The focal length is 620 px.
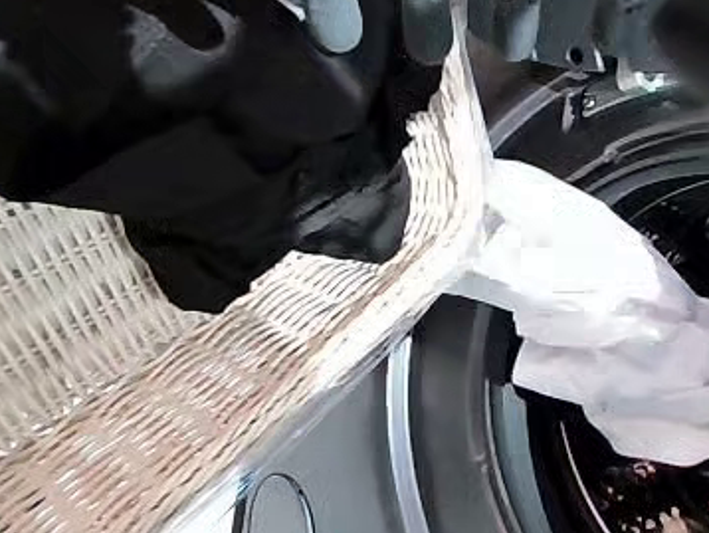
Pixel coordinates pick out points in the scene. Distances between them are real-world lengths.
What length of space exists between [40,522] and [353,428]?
0.272 meters

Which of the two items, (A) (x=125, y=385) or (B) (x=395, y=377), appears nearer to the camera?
(A) (x=125, y=385)

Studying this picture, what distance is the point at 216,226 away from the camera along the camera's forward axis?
0.251m

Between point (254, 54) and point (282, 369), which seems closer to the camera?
point (254, 54)

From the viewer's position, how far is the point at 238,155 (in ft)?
0.706

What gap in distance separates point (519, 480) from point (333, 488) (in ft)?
0.516

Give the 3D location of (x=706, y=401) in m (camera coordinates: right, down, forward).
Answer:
(0.230, 0.088, 0.390)

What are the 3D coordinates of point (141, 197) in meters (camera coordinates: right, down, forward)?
(-0.071, -0.024, 0.223)

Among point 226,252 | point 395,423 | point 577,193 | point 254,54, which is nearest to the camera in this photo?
point 254,54

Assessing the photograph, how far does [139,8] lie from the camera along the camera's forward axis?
0.199m

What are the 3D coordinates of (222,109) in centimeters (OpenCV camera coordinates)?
(-4.3, -5.3, 21.3)

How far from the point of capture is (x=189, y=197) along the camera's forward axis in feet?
0.748

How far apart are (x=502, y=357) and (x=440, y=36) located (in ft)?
1.038

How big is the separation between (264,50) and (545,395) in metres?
0.321

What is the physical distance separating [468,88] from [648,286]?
0.610 ft

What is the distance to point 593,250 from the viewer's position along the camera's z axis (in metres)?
0.379

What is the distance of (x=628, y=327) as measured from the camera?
393 mm

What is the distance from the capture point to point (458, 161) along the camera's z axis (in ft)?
1.079

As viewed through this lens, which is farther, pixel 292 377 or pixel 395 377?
pixel 395 377

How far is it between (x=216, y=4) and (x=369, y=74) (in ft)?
0.216

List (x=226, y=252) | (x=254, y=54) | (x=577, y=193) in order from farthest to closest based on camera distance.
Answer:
(x=577, y=193) > (x=226, y=252) > (x=254, y=54)

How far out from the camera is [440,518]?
18.03 inches

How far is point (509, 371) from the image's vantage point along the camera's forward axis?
1.437 ft
